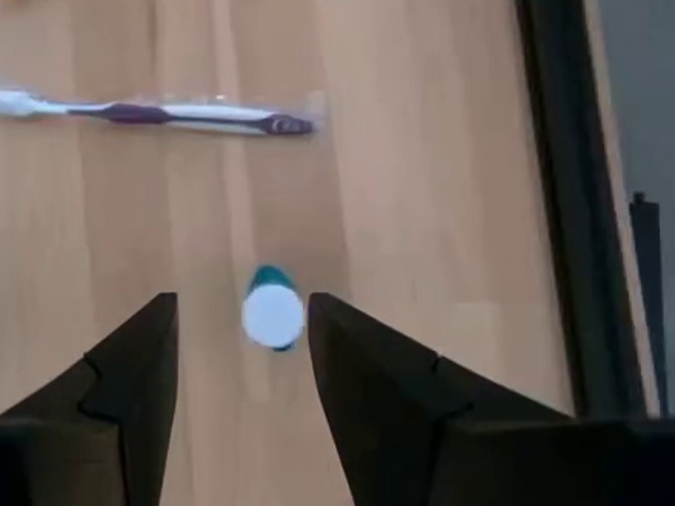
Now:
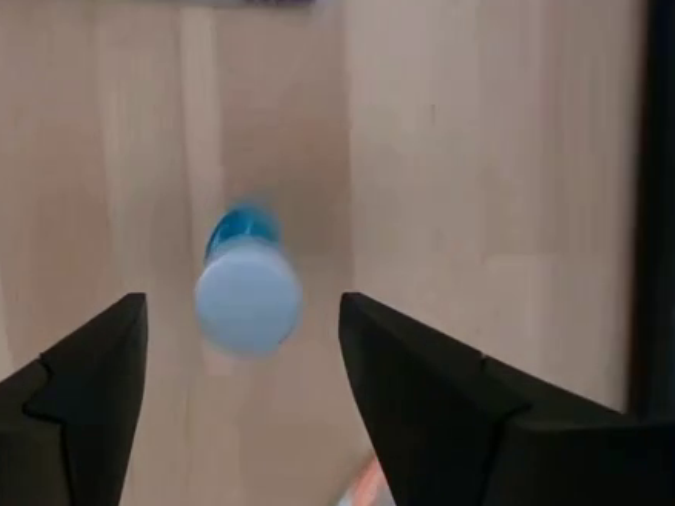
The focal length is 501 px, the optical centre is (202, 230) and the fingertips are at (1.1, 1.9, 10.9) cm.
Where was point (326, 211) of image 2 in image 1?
[332, 275]
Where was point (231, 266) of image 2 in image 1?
[261, 301]
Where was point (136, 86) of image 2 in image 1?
[192, 193]
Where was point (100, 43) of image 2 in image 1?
[167, 166]
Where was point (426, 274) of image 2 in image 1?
[410, 318]
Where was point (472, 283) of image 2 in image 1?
[445, 323]
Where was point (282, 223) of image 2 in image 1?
[300, 283]
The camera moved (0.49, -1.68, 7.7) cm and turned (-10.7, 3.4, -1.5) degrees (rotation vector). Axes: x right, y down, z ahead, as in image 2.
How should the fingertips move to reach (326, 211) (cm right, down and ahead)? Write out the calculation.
Same point in image 1: (332, 275)
Lens distortion: small
With the camera's turn undone = (332, 275) rotated by (10.7, -3.4, 1.5) degrees = (301, 184)
Shift in y = 184 - 211 = -27 px
Pixels from centre = 184 - 230 = -46 px
Depth = (focal length · move down - pixels from centre · move ahead) / shift = (501 · (-1.68) - (-46) · 7.7) / (-27) = (-841.68 - (-354.2)) / (-27) = -487.48 / (-27) = 18.1 cm
Right of the camera = (x - centre x) · depth / focal length = (326 - 202) · 18.1 / 501 = 4.5 cm
Down from the camera = (y - centre y) · depth / focal length = (211 - 230) · 18.1 / 501 = -0.7 cm
Offset = (right, down, depth) - fingertips = (4.5, -0.7, 18.1) - (1.1, 1.9, 10.9) = (3.4, -2.6, 7.2) cm
Between the fingers? no
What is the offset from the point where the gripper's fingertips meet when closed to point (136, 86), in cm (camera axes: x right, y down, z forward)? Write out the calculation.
Same point in image 1: (192, 193)
Lens distortion: small
With the camera's turn undone = (192, 193) rotated by (10.7, -3.4, 1.5) degrees = (164, 96)
Shift in x = 164 - 136 = 28 px
Pixels from centre = 164 - 202 = -38 px
Depth = (focal length · move right - pixels from centre · move ahead) / shift = (501 · 0.49 - (-38) · 7.7) / 28 = (245.49 - (-292.6)) / 28 = 538.09 / 28 = 19.2 cm
Right of the camera = (x - centre x) · depth / focal length = (136 - 202) · 19.2 / 501 = -2.5 cm
Down from the camera = (y - centre y) · depth / focal length = (86 - 230) · 19.2 / 501 = -5.5 cm
Offset = (right, down, depth) - fingertips = (-2.5, -5.5, 19.2) - (1.1, 1.9, 10.9) = (-3.6, -7.4, 8.3) cm
Between the fingers? no
